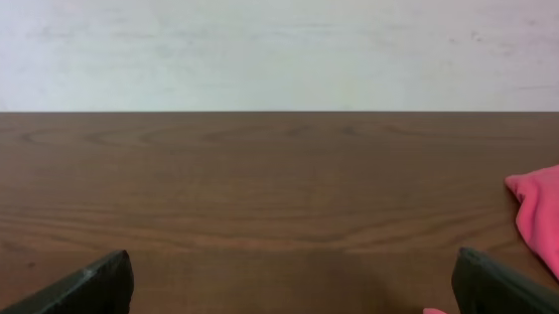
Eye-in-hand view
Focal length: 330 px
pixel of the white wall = 293,37
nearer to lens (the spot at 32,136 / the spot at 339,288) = The spot at 339,288.
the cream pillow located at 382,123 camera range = No cream pillow in view.
